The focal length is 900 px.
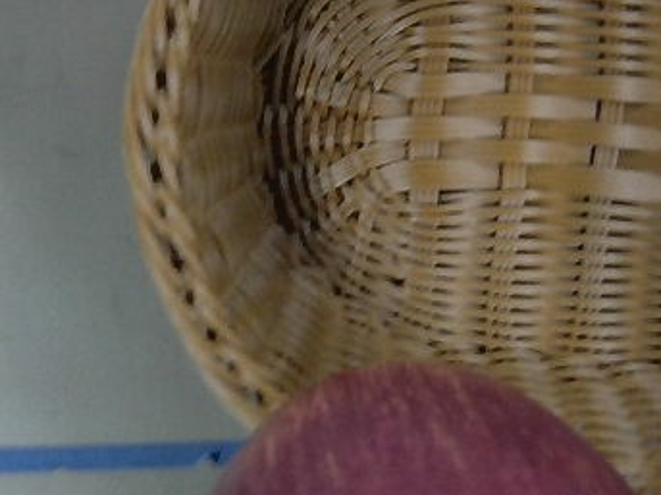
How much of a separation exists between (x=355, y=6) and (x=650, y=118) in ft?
0.38

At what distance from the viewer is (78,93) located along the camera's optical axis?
32.4 cm

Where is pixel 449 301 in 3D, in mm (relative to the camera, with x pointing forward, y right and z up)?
(328, 44, -20)

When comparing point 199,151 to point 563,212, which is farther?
point 563,212

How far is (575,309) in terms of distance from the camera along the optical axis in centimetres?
33.0

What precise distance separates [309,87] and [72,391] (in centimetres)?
14.3

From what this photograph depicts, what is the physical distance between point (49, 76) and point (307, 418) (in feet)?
0.74

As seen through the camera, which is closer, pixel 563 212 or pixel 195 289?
pixel 195 289

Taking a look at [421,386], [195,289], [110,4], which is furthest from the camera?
[110,4]

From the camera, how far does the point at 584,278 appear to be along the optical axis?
330mm

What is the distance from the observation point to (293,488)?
0.409ft

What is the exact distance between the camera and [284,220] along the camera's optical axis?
33.2cm

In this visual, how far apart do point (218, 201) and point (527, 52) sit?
12.6 centimetres

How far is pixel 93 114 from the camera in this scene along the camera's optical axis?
1.065ft

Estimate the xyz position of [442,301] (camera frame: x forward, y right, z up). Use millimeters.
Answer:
(328, 41, -20)

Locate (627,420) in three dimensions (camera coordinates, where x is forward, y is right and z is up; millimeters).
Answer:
(313, 104, -61)

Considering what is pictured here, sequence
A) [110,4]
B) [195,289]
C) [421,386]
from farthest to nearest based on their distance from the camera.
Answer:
1. [110,4]
2. [195,289]
3. [421,386]

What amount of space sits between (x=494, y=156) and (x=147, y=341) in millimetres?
145

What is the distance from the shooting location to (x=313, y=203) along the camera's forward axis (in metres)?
0.33

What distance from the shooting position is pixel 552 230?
0.33 metres

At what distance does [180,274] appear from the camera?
0.27 metres

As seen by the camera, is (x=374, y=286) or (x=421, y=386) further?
(x=374, y=286)

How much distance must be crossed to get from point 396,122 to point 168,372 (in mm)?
126
